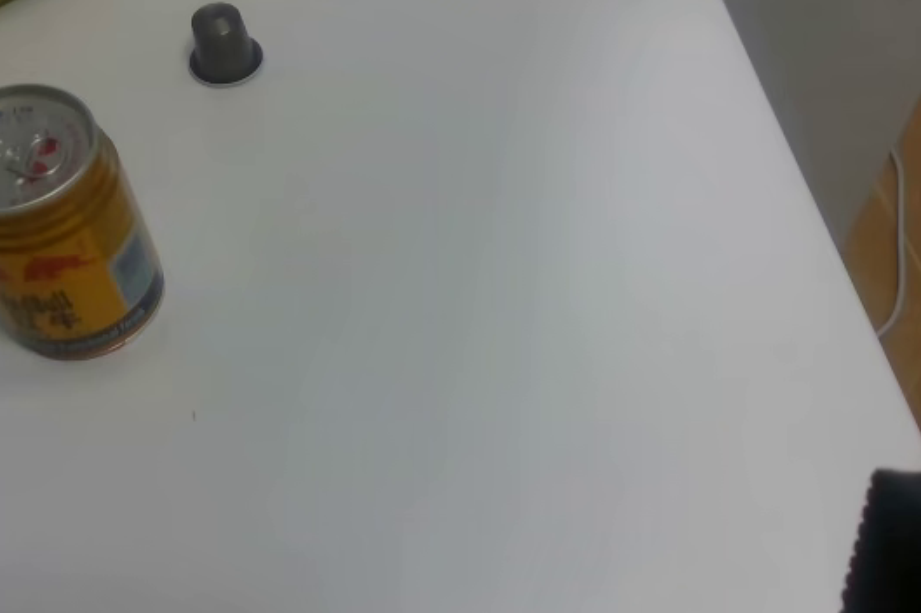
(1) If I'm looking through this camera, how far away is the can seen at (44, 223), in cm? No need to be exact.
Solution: The camera is 36 centimeters from the can seen at (44, 223).
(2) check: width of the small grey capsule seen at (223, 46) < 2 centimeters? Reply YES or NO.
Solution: NO.
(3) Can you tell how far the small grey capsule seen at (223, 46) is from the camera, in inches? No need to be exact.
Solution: The small grey capsule seen at (223, 46) sits about 20 inches away.
